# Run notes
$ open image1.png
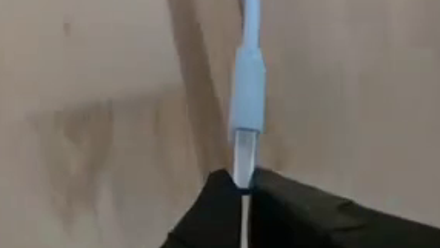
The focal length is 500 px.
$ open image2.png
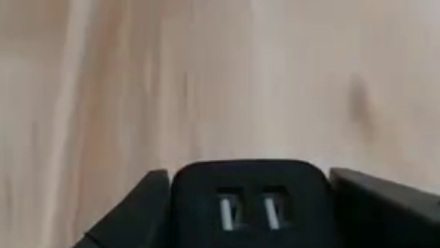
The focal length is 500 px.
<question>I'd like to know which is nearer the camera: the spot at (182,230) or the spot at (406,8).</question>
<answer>the spot at (182,230)</answer>
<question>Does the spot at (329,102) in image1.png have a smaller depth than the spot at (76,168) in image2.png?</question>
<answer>yes</answer>
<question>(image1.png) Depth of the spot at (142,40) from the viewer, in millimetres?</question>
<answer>approximately 125 millimeters</answer>
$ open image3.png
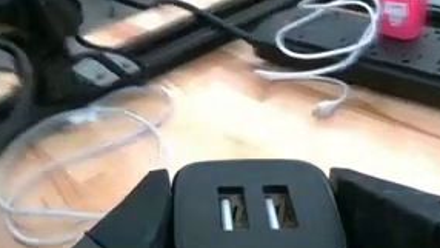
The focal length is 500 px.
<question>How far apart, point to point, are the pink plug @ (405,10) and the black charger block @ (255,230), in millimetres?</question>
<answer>approximately 420 millimeters</answer>
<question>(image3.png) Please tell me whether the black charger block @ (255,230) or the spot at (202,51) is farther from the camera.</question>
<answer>the spot at (202,51)</answer>
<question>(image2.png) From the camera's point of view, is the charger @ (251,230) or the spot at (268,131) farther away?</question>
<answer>the spot at (268,131)</answer>
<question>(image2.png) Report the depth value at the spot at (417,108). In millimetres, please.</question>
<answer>approximately 212 millimeters</answer>
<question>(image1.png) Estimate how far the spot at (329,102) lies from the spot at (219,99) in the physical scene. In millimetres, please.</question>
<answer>approximately 29 millimeters</answer>
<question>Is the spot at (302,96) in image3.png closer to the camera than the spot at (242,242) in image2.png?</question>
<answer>no</answer>
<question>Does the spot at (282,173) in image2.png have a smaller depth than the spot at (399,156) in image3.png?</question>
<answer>yes</answer>
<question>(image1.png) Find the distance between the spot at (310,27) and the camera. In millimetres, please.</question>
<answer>approximately 127 millimeters</answer>
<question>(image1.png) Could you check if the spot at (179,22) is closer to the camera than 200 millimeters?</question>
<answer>yes</answer>
